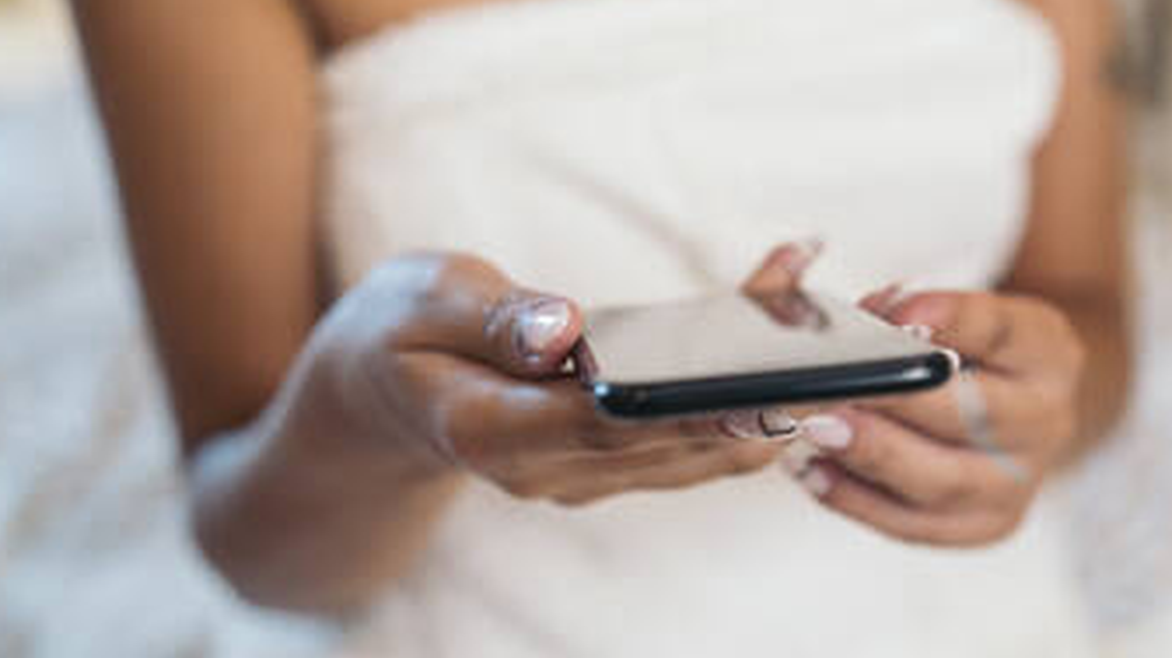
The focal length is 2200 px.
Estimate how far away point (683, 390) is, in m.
0.447
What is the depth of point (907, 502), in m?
0.574
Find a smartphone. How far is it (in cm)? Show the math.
Location: (750, 355)
Edges: (579, 358), (953, 355)
Size in the image = sqrt((953 - 579)**2 + (358 - 355)**2) = 374 px
True size ~ 7.8 cm
Depth = focal length * true size / size in the image = 2200 * 7.8 / 374 = 45.9 cm
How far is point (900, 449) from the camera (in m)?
0.549
